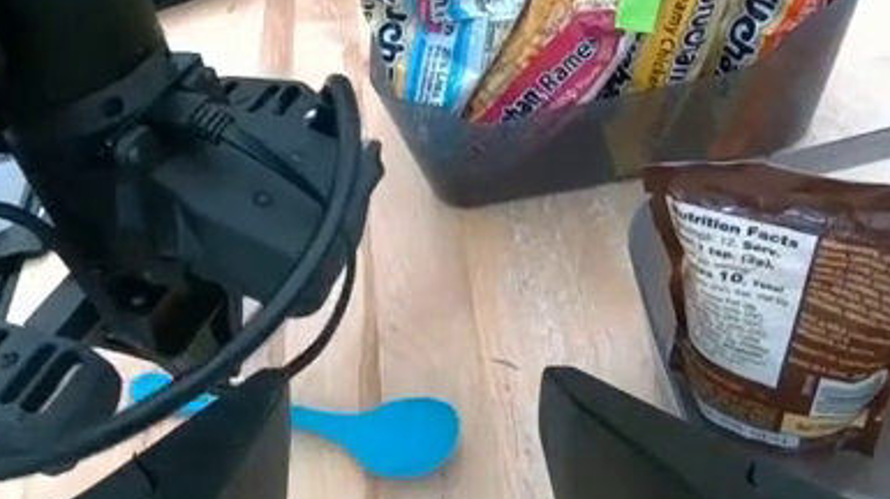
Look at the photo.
Tool tip moves 30cm along its heading. Still short of the spoon at pixel (x=373, y=433) afterwards?

No.

For the spoon at pixel (x=373, y=433), give the up-or-down offset from the gripper's boresight in the wrist image. In cm, please.

Down 12.4cm.

